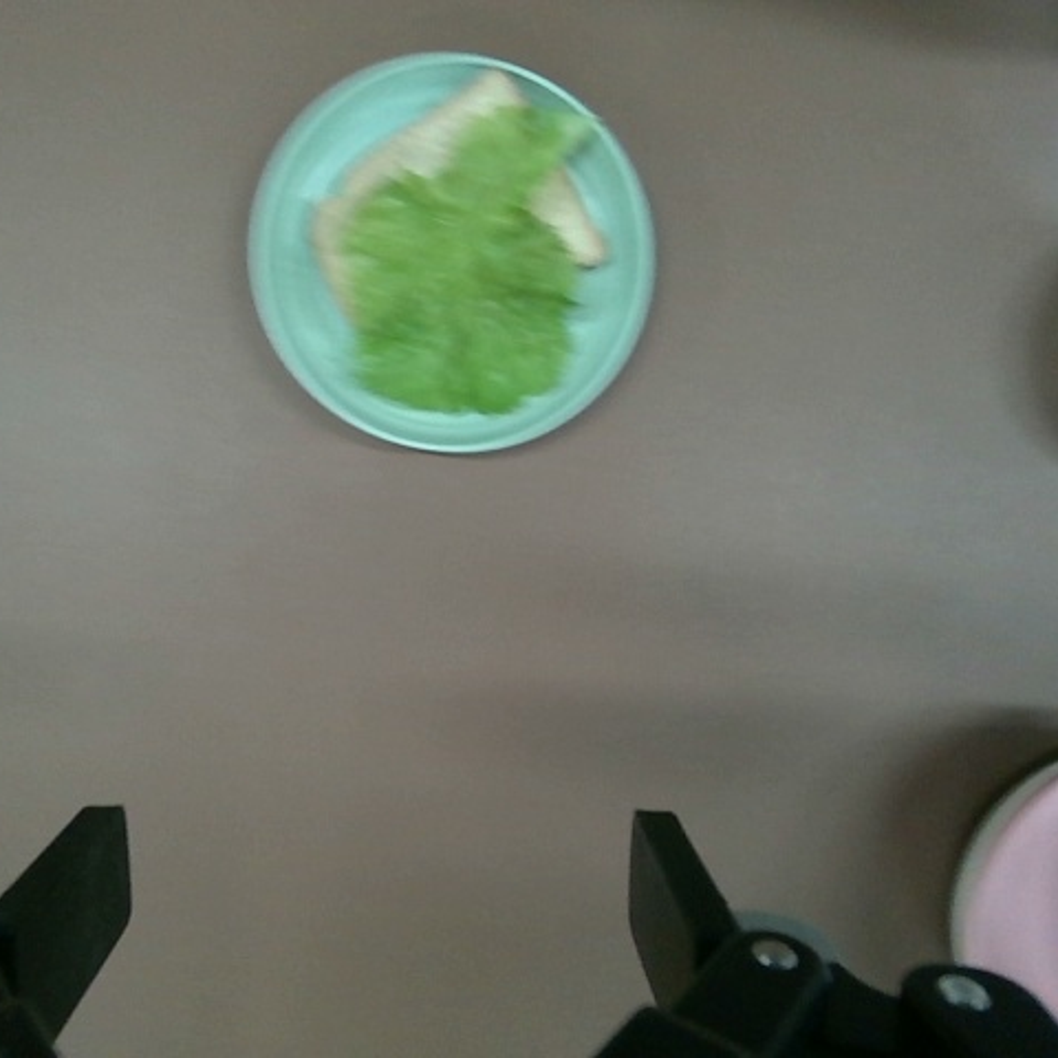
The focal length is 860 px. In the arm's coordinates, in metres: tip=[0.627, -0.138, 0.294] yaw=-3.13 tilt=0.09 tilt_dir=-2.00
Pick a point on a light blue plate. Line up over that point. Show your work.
Light blue plate: at (378, 100)
Spot straight below the gripper: (393, 653)
Offset right in the picture: about -0.001 m
Offset up in the picture: about 0.281 m
Picture right, in the arm's axes = (cos(yaw), sin(yaw)) = (cos(-3.13), sin(-3.13)) = (-1.000, -0.012)
Picture up, in the arm's axes = (-sin(yaw), cos(yaw)) = (0.012, -1.000)
Move = offset right * picture right + offset up * picture up = -0.001 * (-1.000, -0.012) + 0.281 * (0.012, -1.000) = (0.004, -0.281) m
Goal = tip + move = (0.627, -0.138) + (0.004, -0.281) = (0.631, -0.419) m
Distance to move = sqrt(0.004^2 + (-0.281)^2) = 0.281 m
Already lined up (within 0.02 m)? 0.281 >= 0.02, so no
